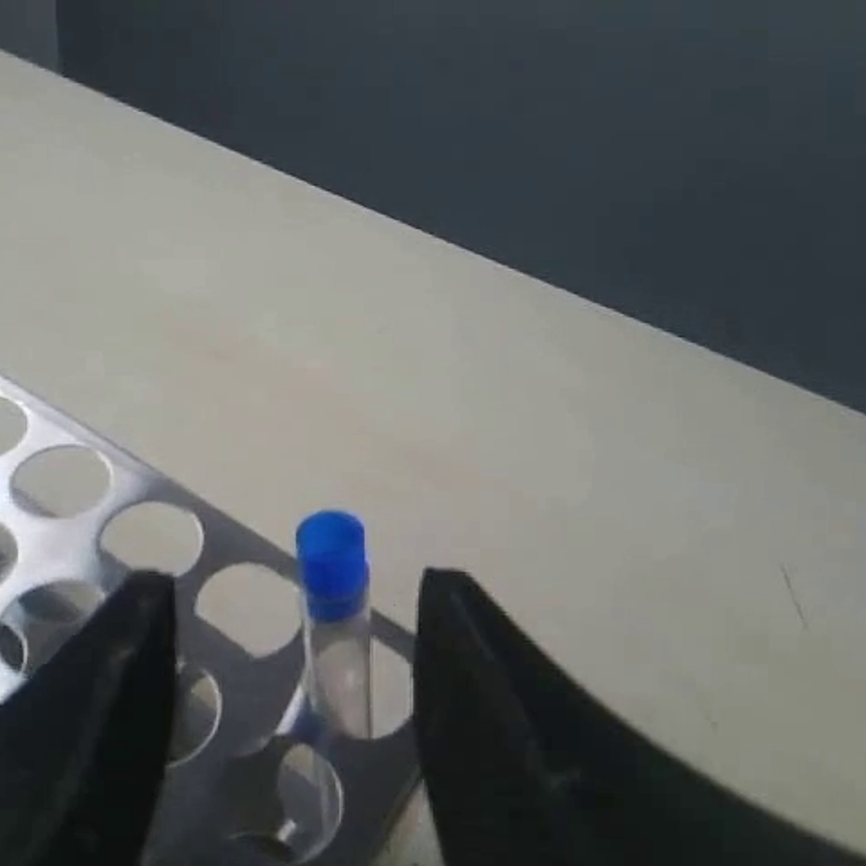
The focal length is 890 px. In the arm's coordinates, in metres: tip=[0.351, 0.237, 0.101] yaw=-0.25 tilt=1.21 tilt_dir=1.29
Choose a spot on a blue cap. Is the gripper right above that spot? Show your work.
Blue cap: pixel (329, 540)
Spot straight below the gripper: (273, 782)
Error right in the image ~ 0.006 m
Error up in the image ~ 0.025 m
Image right, in the arm's axes = (cos(yaw), sin(yaw)) = (cos(-0.25), sin(-0.25)) = (0.969, -0.247)
Image up, in the arm's axes = (-sin(yaw), cos(yaw)) = (0.247, 0.969)
Move = error right * image right + error up * image up = 0.006 * (0.969, -0.247) + 0.025 * (0.247, 0.969) = (0.012, 0.023) m
Goal = tip + move = (0.351, 0.237) + (0.012, 0.023) = (0.363, 0.260) m
Distance to move = sqrt(0.012**2 + 0.023**2) = 0.026 m
Lined up (within 0.02 m)? 0.026 >= 0.02, so no
